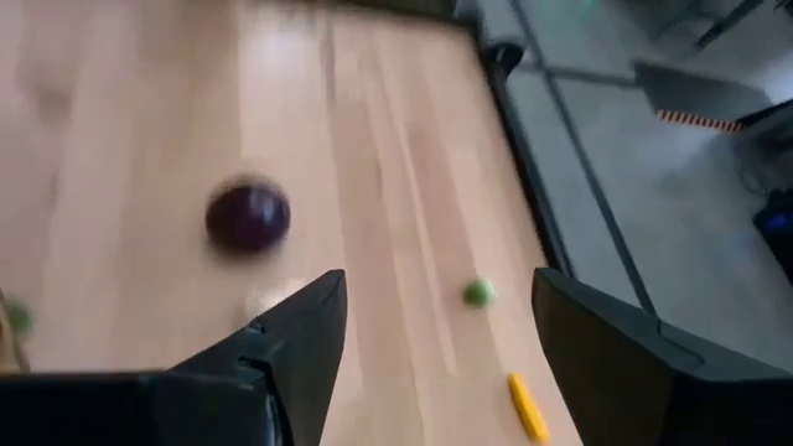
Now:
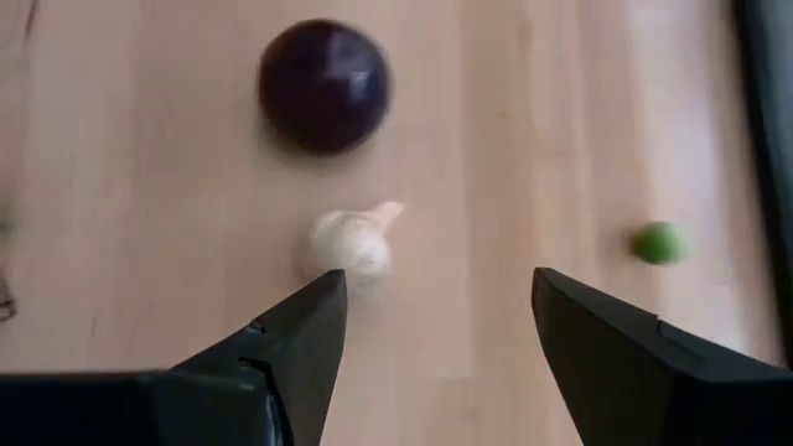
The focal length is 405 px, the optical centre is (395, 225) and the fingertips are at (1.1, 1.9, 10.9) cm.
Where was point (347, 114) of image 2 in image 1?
[263, 232]
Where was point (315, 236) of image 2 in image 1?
[247, 304]
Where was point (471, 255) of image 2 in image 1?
[356, 314]
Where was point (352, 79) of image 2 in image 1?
[264, 213]
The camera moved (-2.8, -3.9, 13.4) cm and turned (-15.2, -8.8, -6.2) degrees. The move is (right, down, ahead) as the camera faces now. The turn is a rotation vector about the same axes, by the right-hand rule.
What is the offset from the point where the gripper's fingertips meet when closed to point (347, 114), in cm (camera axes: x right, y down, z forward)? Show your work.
Match in image 1: (263, 232)
Lens distortion: small, but the shift is too small to rely on once the turn is undone
Depth ≈ 19.6 cm
Right of the camera = (x - centre x) · depth / focal length = (347 - 395) · 19.6 / 405 = -2.3 cm
Down from the camera = (y - centre y) · depth / focal length = (114 - 225) · 19.6 / 405 = -5.4 cm
Offset = (right, down, depth) - fingertips = (-2.3, -5.4, 19.6) - (1.1, 1.9, 10.9) = (-3.4, -7.3, 8.7) cm
Is that point where the fingertips would close? no
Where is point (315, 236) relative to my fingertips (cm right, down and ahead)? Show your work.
Match in image 1: (247, 304)
Lens distortion: small
Corrected for the turn = (247, 304) rotated by (15.2, 8.8, 6.2) degrees = (314, 182)
Disparity in y = 182 - 236 = -54 px
Pixels from centre = 182 - 225 = -43 px
Depth = (focal length · move down - pixels from centre · move ahead) / disparity = (405 · (-3.9) - (-43) · 13.4) / (-54) = (-1579.5 - (-576.2)) / (-54) = -1003.3 / (-54) = 18.6 cm
Right of the camera = (x - centre x) · depth / focal length = (315 - 395) · 18.6 / 405 = -3.7 cm
Down from the camera = (y - centre y) · depth / focal length = (236 - 225) · 18.6 / 405 = 0.5 cm
Offset = (right, down, depth) - fingertips = (-3.7, 0.5, 18.6) - (1.1, 1.9, 10.9) = (-4.8, -1.4, 7.7) cm
Is that point where the fingertips would close? no
